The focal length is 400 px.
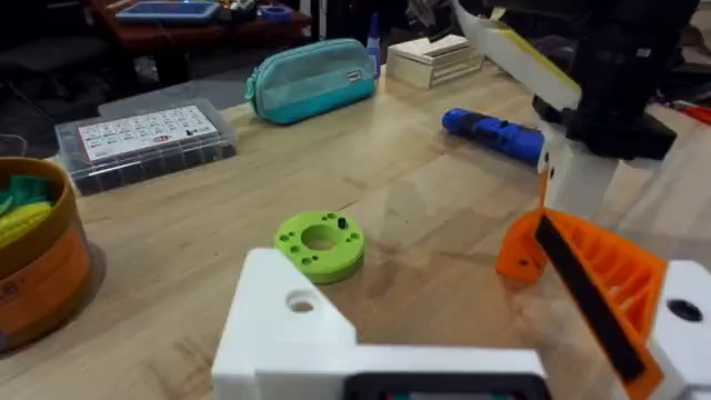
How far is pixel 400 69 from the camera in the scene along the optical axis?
79.5cm

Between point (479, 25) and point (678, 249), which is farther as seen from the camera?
point (678, 249)

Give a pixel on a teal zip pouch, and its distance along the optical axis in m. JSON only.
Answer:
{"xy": [313, 78], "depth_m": 0.642}

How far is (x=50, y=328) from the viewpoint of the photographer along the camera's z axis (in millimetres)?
318

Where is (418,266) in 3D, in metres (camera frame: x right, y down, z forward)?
(0.065, 0.061, 0.400)

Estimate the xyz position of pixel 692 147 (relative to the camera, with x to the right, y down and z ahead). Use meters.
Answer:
(0.532, -0.089, 0.632)

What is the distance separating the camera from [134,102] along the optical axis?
4.444 feet

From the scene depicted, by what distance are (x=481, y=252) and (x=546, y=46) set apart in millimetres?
629

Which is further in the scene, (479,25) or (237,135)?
(237,135)

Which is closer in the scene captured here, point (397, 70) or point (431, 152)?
point (431, 152)

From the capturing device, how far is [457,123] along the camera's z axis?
0.606m

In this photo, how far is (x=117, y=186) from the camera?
47.7 centimetres

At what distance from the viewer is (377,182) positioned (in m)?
0.512

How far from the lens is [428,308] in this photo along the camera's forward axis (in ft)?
1.178

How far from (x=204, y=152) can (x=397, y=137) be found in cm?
27.6

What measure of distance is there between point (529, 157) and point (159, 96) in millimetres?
1309

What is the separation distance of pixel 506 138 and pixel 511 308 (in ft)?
0.922

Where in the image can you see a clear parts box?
(146, 138)

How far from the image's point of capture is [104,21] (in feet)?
4.645
